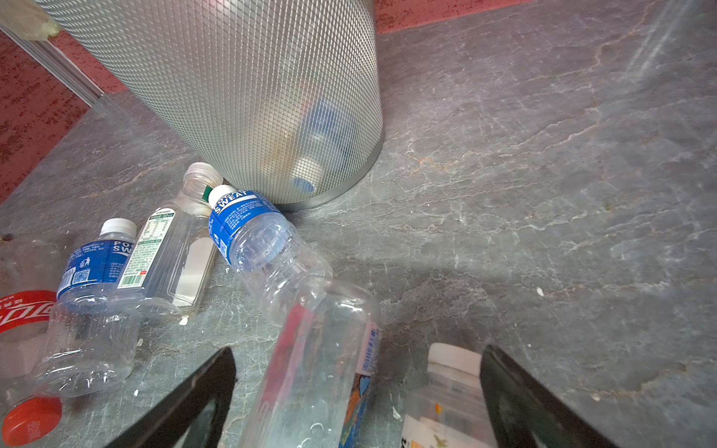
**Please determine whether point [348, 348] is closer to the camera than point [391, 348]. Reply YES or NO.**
YES

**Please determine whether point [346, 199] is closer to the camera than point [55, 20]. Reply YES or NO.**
NO

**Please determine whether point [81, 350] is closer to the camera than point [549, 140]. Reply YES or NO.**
YES

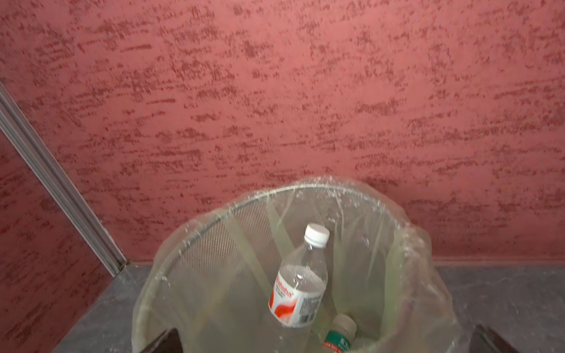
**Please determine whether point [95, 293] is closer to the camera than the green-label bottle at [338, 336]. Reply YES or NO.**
NO

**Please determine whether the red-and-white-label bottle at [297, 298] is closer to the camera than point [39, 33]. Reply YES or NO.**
YES

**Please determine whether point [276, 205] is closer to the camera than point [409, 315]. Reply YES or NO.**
NO

